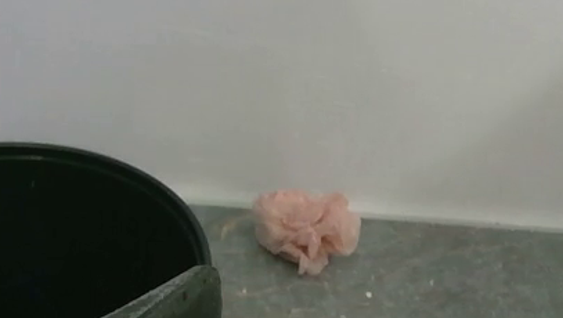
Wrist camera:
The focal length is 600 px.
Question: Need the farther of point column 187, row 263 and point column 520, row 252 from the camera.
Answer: Point column 520, row 252.

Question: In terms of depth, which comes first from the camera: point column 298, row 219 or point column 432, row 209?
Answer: Point column 298, row 219.

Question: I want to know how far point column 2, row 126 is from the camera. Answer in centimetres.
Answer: 79.3 cm.

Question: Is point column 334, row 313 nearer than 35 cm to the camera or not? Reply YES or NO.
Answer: NO.

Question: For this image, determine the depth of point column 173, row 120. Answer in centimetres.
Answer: 80.1 cm.

